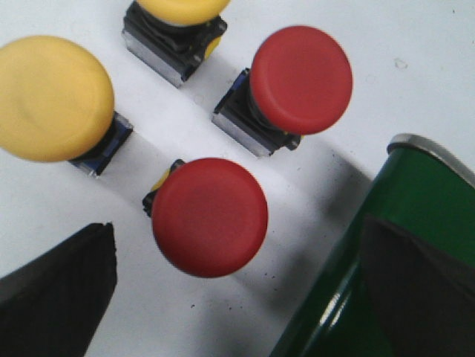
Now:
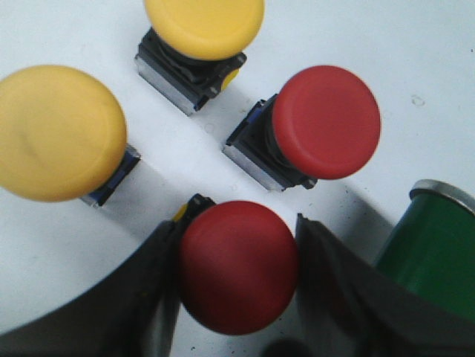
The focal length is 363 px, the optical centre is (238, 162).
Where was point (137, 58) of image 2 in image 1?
[124, 32]
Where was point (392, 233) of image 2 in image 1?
[371, 187]
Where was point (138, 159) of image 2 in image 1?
[131, 130]
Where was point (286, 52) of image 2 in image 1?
[269, 22]
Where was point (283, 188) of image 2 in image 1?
[270, 152]
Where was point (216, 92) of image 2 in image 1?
[200, 60]
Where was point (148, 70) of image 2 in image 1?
[136, 43]
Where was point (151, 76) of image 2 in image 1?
[139, 50]
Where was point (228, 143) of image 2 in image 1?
[215, 111]
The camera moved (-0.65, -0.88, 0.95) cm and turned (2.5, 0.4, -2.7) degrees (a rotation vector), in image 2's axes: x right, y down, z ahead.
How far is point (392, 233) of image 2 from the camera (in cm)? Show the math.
In image 1: (371, 187)
Lens distortion: small
Corrected for the turn = (371, 187) rotated by (-2.5, -0.4, 2.7) degrees = (367, 209)
Disparity in x = 367 − 392 = -25 px
Pixels from centre = 367 − 238 = 129 px
Depth = (focal length × move right − pixels from centre × move ahead) / disparity = (363 × (-0.65) − 129 × 0.95) / (-25) = (-235.95 − 122.55) / (-25) = -358.5 / (-25) = 14.3 cm
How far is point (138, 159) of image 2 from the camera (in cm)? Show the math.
In image 1: (131, 130)
Lens distortion: small
Corrected for the turn = (131, 130) rotated by (-2.5, -0.4, 2.7) degrees = (130, 141)
Disparity in y = 141 − 159 = -18 px
Pixels from centre = 141 − 162 = -21 px
Depth = (focal length × move down − pixels from centre × move ahead) / disparity = (363 × (-0.88) − (-21) × 0.95) / (-18) = (-319.44 − (-19.95)) / (-18) = -299.49 / (-18) = 16.6 cm
